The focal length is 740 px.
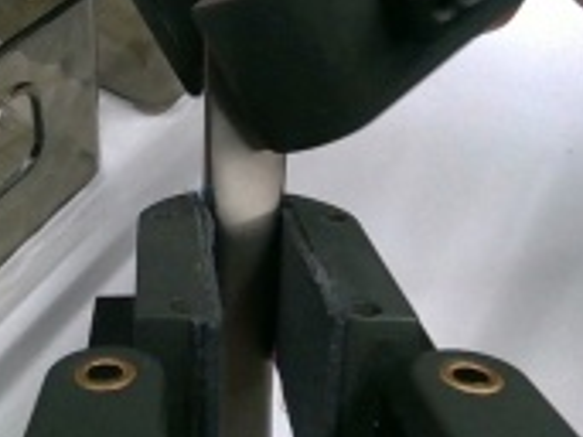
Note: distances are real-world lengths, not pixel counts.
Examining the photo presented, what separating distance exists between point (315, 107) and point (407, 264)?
172 mm

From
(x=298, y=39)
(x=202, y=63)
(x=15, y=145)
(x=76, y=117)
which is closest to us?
(x=298, y=39)

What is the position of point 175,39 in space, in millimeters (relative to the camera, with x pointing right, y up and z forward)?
(-18, 28, 115)

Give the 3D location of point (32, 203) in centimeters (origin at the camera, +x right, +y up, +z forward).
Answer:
(-8.2, 0.5, 22.5)

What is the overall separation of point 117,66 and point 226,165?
0.200 meters

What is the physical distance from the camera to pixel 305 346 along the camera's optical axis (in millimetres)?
84

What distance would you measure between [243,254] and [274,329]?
0.037 feet

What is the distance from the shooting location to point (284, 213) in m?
0.094

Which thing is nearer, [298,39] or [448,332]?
[298,39]

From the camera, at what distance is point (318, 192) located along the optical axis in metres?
0.271

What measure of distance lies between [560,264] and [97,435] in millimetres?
232

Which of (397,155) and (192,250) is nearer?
(192,250)

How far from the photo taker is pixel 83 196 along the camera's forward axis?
0.251m

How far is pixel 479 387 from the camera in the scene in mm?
72

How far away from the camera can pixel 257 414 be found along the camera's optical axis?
0.098m

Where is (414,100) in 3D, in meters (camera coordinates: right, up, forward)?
(0.049, 0.048, 0.313)

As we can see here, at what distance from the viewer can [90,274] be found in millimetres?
230

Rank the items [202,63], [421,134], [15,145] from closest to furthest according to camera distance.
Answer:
[202,63] < [15,145] < [421,134]

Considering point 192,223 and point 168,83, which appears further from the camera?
point 168,83

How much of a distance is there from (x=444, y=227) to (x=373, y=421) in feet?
0.645

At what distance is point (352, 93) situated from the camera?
0.089 meters

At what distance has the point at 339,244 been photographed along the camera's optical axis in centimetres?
8.9

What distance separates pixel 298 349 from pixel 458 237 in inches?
7.45
